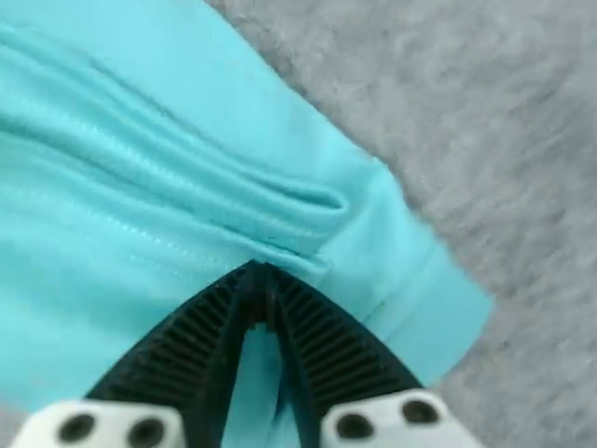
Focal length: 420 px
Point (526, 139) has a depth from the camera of 12 cm.
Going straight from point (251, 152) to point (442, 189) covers 6 cm.
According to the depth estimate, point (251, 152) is 11 cm from the camera.
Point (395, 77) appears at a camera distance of 11 cm.
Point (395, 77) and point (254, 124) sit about 4 cm from each other.
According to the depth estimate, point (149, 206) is 12 cm from the camera.
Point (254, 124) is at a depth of 11 cm.
